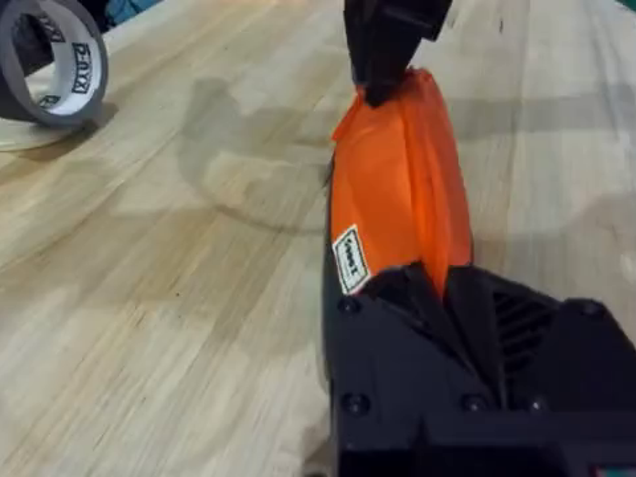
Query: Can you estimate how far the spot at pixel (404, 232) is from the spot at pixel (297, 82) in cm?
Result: Around 32.2 cm, point to point.
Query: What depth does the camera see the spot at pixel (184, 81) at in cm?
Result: 47.1 cm from the camera.
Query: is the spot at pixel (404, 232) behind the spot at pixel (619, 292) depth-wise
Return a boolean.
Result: false
